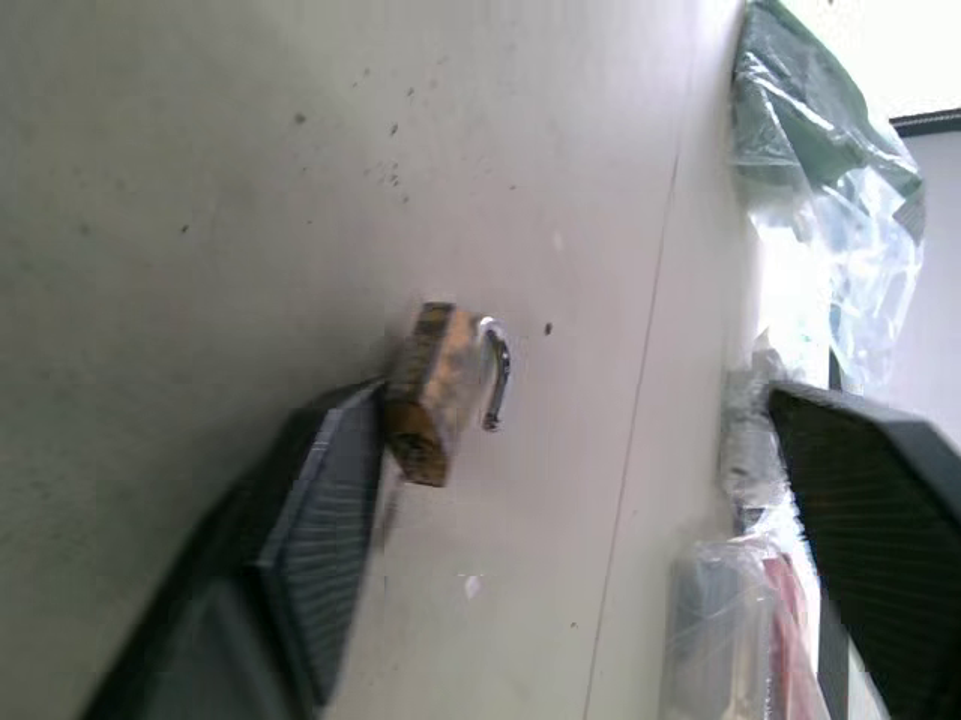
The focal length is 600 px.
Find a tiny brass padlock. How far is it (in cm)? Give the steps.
Position in the image: (452, 348)
Edge pixels: (416, 481), (475, 314)
Size in the image = sqrt((475 - 416)**2 + (481 - 314)**2) = 177 px
True size ~ 3.0 cm
Distance = focal length * true size / size in the image = 600 * 3.0 / 177 = 10.2 cm
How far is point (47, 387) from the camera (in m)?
0.062
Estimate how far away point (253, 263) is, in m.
0.084
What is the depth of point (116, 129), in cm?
6.7
